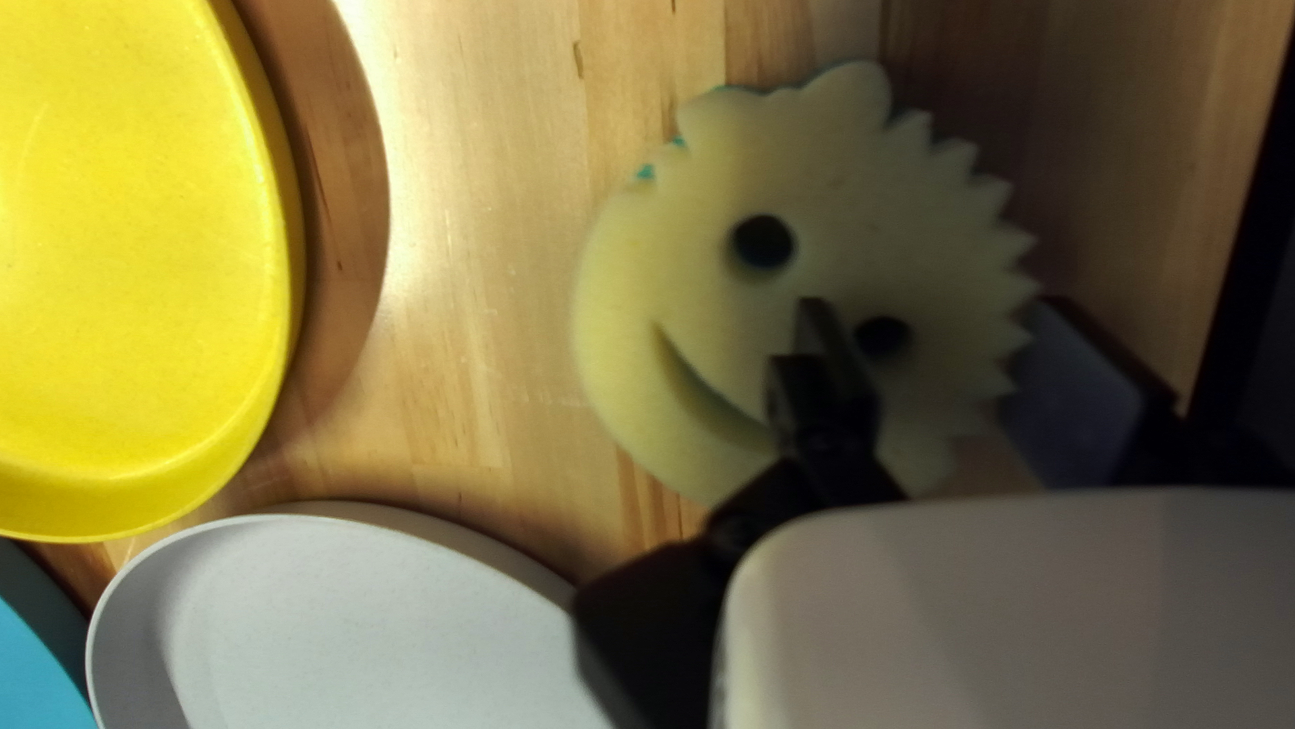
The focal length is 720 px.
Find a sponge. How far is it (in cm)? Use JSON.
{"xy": [802, 198], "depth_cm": 14.3}
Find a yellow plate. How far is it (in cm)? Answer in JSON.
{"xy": [150, 211], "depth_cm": 21.2}
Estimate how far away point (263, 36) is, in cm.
18.8
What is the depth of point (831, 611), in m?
0.068
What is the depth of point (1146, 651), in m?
0.063
